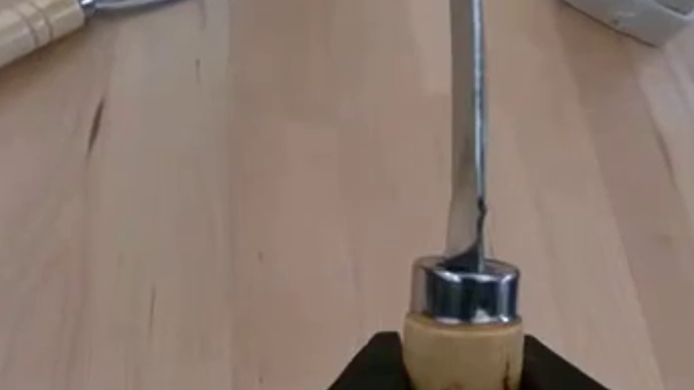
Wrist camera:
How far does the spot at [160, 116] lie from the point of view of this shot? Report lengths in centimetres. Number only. 27.2
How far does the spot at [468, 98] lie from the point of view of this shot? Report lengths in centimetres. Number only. 10.5
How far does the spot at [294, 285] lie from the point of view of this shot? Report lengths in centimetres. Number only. 24.9
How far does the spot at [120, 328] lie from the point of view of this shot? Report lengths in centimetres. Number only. 22.3
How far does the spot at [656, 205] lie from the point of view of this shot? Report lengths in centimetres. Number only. 33.1
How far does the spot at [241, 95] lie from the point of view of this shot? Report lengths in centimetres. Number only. 28.9
